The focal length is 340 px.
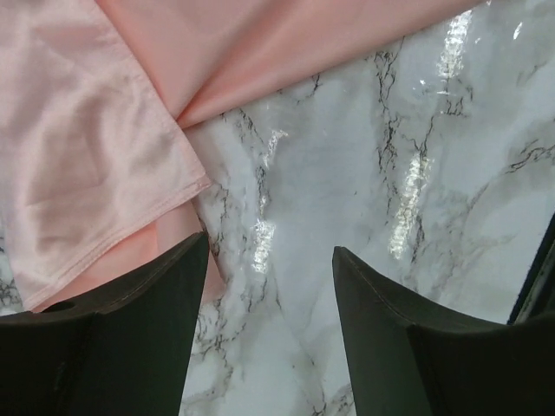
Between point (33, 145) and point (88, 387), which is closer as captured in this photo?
point (88, 387)

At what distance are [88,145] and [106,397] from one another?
18.0 cm

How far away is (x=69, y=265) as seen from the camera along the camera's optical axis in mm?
217

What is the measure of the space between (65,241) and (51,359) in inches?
7.45

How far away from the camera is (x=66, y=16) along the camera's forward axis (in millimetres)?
190

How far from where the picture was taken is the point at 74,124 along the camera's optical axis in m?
0.203

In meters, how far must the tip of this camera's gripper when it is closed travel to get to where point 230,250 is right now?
0.085

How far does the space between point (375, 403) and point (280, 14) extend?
0.621 ft

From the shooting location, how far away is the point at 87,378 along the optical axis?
6.4 centimetres

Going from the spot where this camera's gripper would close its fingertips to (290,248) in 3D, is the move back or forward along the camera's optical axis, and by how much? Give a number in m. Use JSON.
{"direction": "forward", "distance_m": 0.073}

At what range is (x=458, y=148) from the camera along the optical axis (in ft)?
0.628

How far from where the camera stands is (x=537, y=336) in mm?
35

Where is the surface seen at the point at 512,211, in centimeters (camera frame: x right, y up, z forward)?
(13.5, 0.0, 19.6)

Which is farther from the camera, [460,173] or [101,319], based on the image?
[460,173]

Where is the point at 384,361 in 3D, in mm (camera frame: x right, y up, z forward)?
(24, -34, 76)

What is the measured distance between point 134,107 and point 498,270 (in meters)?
0.243

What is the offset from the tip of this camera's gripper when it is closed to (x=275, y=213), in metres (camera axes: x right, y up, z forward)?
(0.003, 0.018, 0.069)

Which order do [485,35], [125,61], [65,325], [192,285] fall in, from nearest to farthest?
[65,325], [192,285], [485,35], [125,61]

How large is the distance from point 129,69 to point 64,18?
0.042 m

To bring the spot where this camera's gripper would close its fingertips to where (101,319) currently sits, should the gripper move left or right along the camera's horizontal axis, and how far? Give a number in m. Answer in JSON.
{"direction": "left", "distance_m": 0.032}

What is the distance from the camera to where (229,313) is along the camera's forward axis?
24.3 cm

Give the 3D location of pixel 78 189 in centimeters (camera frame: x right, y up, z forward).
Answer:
(-12.8, 1.4, 21.4)

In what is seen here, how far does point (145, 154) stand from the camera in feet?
0.697

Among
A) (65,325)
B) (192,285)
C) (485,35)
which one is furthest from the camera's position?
(485,35)

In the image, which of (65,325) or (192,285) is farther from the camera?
(192,285)

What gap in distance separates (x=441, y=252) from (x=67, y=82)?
24.8cm

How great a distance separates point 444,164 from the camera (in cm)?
19.5
